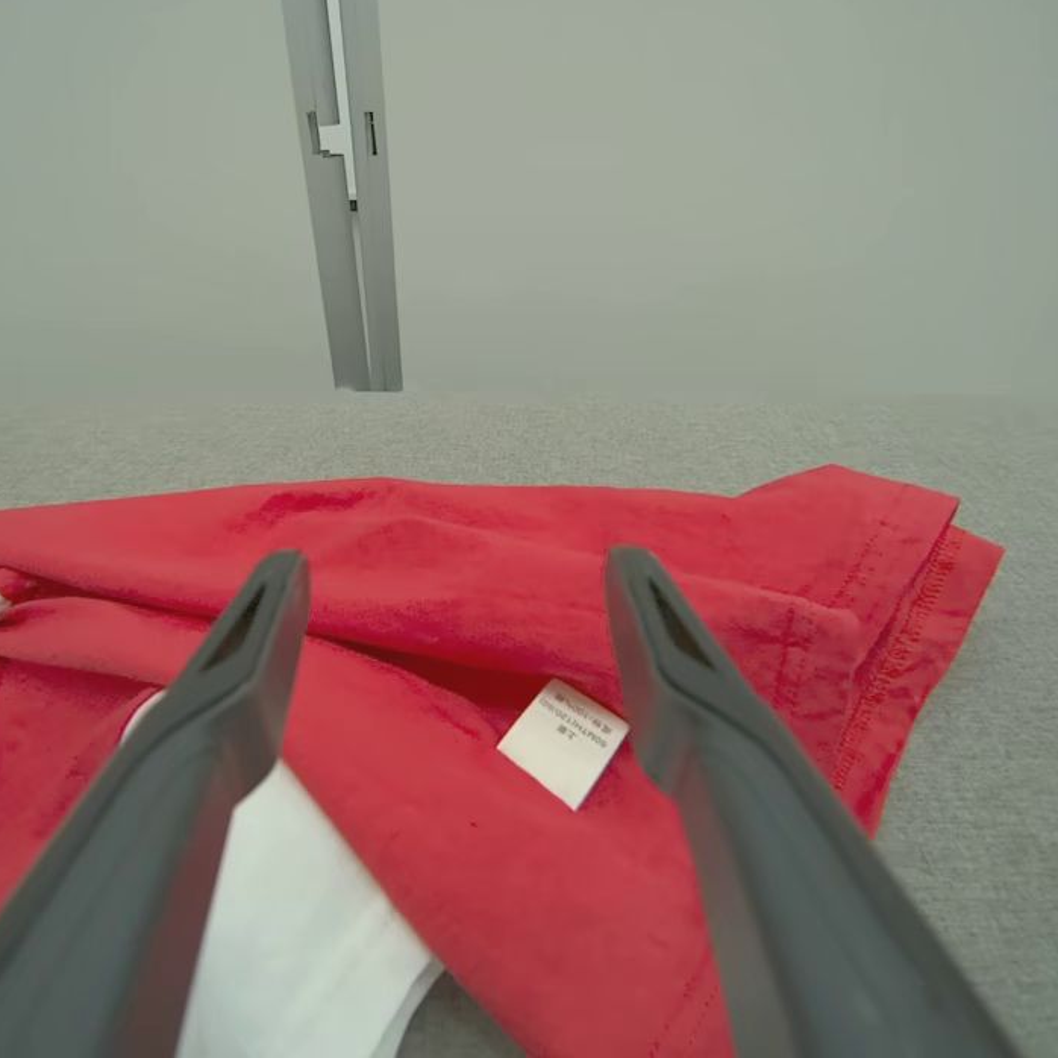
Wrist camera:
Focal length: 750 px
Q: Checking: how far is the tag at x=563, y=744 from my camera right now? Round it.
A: 20cm.
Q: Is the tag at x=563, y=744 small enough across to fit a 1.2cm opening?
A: No.
